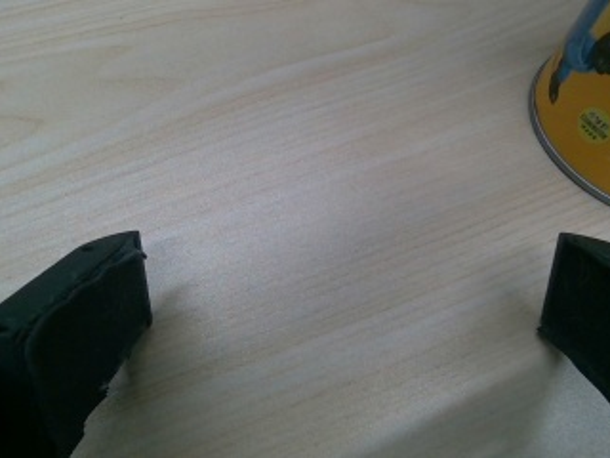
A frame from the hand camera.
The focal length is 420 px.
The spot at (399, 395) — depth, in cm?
9.9 centimetres
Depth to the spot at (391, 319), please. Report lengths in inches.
4.2 inches
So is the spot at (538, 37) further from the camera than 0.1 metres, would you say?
yes
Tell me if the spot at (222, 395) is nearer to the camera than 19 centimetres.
yes
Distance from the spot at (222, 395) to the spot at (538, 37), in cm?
15.9 centimetres
